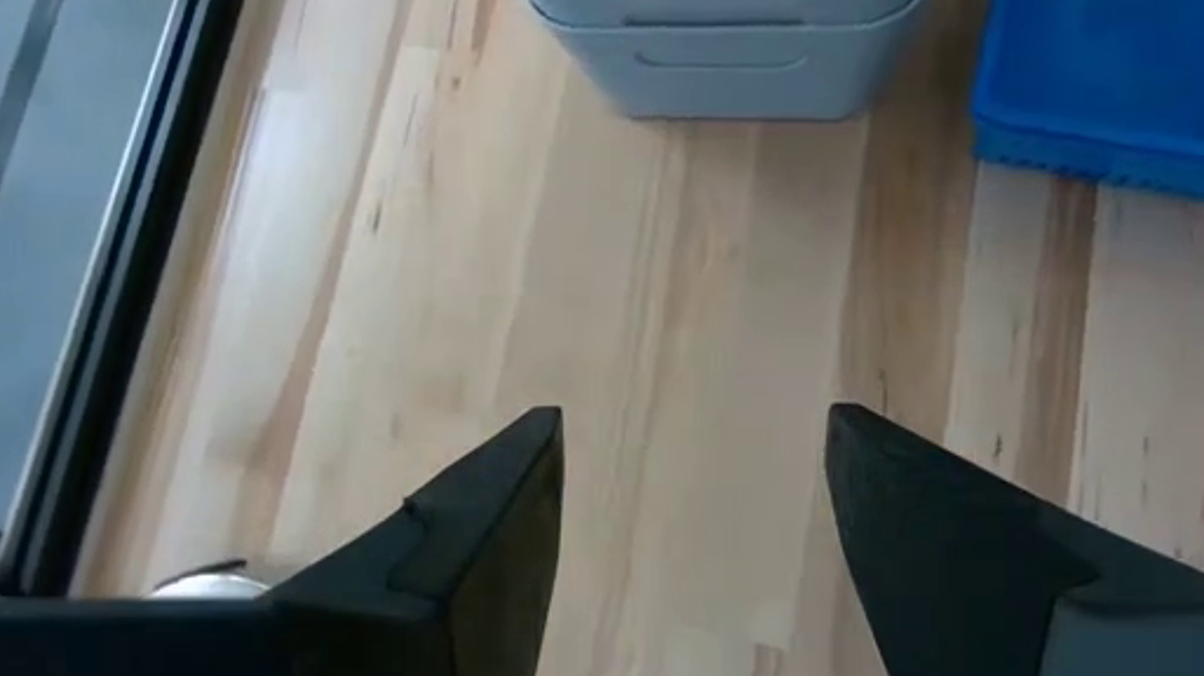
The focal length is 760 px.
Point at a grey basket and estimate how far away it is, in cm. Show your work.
Position in the image: (672, 71)
Edges: (589, 76), (902, 46)
Apparent span = √((902 - 589)² + (76 - 46)²) = 314 px
Real span ≈ 11.4 cm
Distance from the camera = focal length · real span / apparent span = 760 · 11.4 / 314 = 27.6 cm
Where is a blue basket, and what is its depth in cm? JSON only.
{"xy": [1179, 66], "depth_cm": 29.0}
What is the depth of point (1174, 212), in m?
0.283
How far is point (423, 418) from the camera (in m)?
0.323
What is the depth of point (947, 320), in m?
0.291
